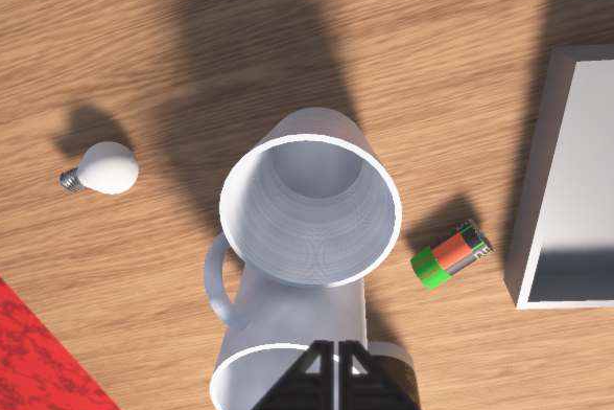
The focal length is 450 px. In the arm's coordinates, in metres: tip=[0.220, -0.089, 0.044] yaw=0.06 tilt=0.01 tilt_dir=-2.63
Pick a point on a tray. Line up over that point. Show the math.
Tray: at (595, 183)
Spot straight below the gripper: (340, 143)
Gap right in the image: about 0.164 m
Gap up in the image: about -0.055 m
Image right, in the arm's axes = (cos(yaw), sin(yaw)) = (cos(0.06), sin(0.06)) = (0.998, 0.060)
Image up, in the arm's axes = (-sin(yaw), cos(yaw)) = (-0.060, 0.998)
Move = gap right * image right + gap up * image up = 0.164 * (0.998, 0.060) + (-0.055) * (-0.060, 0.998) = (0.167, -0.045) m
New position = tip + move = (0.220, -0.089) + (0.167, -0.045) = (0.387, -0.134) m
Distance to move = sqrt(0.167^2 + (-0.045)^2) = 0.173 m
Lined up before the move (within 0.02 m)? 0.173 >= 0.02, so no
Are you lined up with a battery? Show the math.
Battery: at (451, 254)
Spot straight below the gripper: (340, 143)
Gap right in the image: about 0.074 m
Gap up in the image: about -0.098 m
Image right, in the arm's axes = (cos(yaw), sin(yaw)) = (cos(0.06), sin(0.06)) = (0.998, 0.060)
Image up, in the arm's axes = (-sin(yaw), cos(yaw)) = (-0.060, 0.998)
Move = gap right * image right + gap up * image up = 0.074 * (0.998, 0.060) + (-0.098) * (-0.060, 0.998) = (0.080, -0.093) m
New position = tip + move = (0.220, -0.089) + (0.080, -0.093) = (0.300, -0.182) m
Distance to move = sqrt(0.080^2 + (-0.093)^2) = 0.123 m
Lined up (within 0.02 m)? 0.123 >= 0.02, so no
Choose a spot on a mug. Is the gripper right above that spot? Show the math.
Mug: at (275, 327)
Spot straight below the gripper: (340, 143)
Gap right in the image: about -0.033 m
Gap up in the image: about -0.090 m
Image right, in the arm's axes = (cos(yaw), sin(yaw)) = (cos(0.06), sin(0.06)) = (0.998, 0.060)
Image up, in the arm's axes = (-sin(yaw), cos(yaw)) = (-0.060, 0.998)
Move = gap right * image right + gap up * image up = -0.033 * (0.998, 0.060) + (-0.090) * (-0.060, 0.998) = (-0.028, -0.092) m
New position = tip + move = (0.220, -0.089) + (-0.028, -0.092) = (0.192, -0.181) m
Distance to move = sqrt((-0.028)^2 + (-0.092)^2) = 0.096 m
Lined up (within 0.02 m)? 0.096 >= 0.02, so no
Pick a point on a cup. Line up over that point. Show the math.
Cup: at (311, 203)
Spot straight below the gripper: (340, 143)
Gap right in the image: about -0.019 m
Gap up in the image: about -0.068 m
Image right, in the arm's axes = (cos(yaw), sin(yaw)) = (cos(0.06), sin(0.06)) = (0.998, 0.060)
Image up, in the arm's axes = (-sin(yaw), cos(yaw)) = (-0.060, 0.998)
Move = gap right * image right + gap up * image up = -0.019 * (0.998, 0.060) + (-0.068) * (-0.060, 0.998) = (-0.015, -0.069) m
New position = tip + move = (0.220, -0.089) + (-0.015, -0.069) = (0.205, -0.158) m
Distance to move = sqrt((-0.015)^2 + (-0.069)^2) = 0.071 m
Lined up before the move (within 0.02 m)? 0.071 >= 0.02, so no
